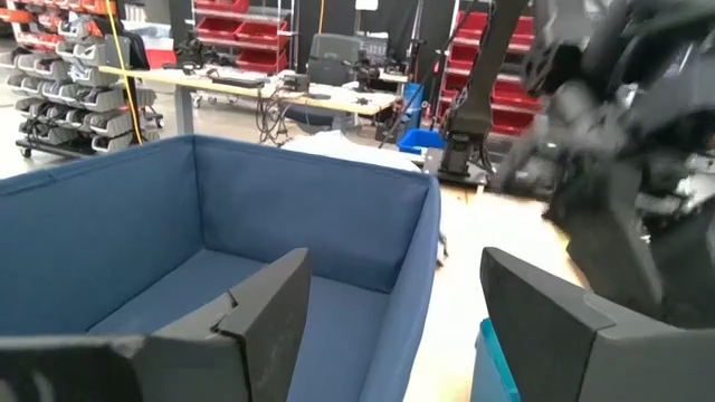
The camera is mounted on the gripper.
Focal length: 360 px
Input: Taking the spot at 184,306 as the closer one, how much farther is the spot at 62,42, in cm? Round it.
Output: ~203 cm
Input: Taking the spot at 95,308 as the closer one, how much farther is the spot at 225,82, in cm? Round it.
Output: ~186 cm
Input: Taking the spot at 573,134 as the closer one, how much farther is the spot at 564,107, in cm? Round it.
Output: ~6 cm
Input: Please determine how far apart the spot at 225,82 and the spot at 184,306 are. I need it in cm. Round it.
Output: ~211 cm
